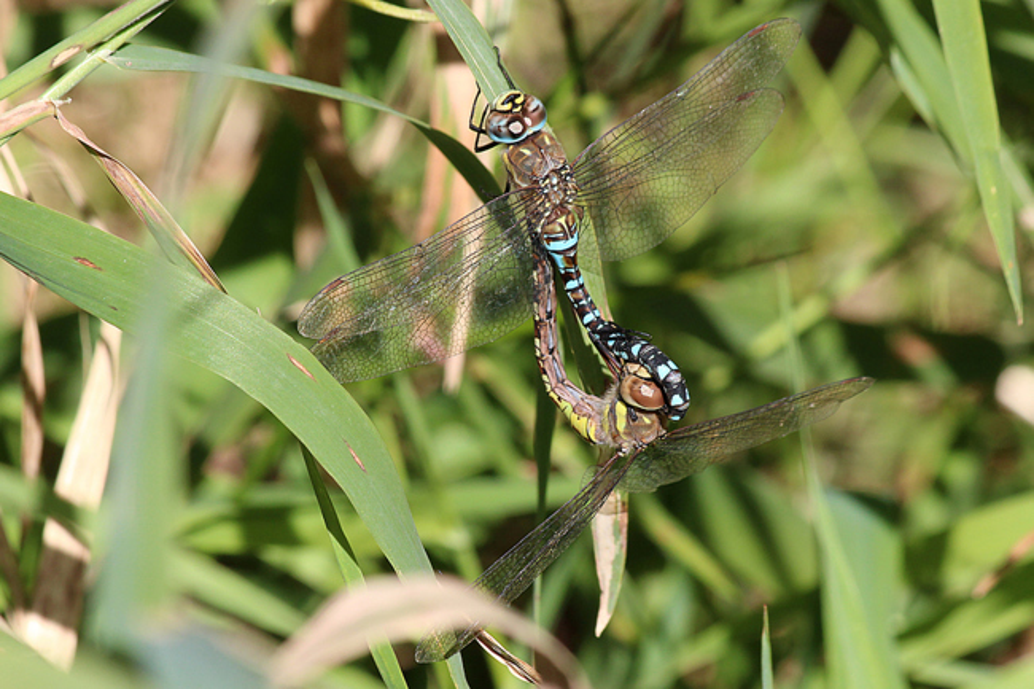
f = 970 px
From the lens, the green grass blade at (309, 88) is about 0.118 meters away.
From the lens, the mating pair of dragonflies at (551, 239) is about 0.154 meters away.
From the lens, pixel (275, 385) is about 0.108 meters away.
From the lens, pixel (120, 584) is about 0.075 meters away.
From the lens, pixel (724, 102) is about 0.155 meters away.
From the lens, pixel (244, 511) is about 0.168 meters away.
